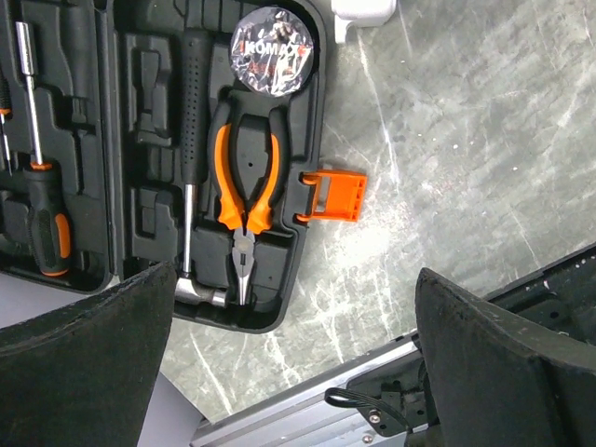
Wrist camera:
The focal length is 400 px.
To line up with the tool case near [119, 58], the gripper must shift left.
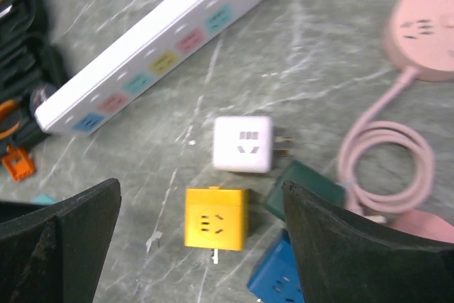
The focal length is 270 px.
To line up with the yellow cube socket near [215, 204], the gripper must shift right.
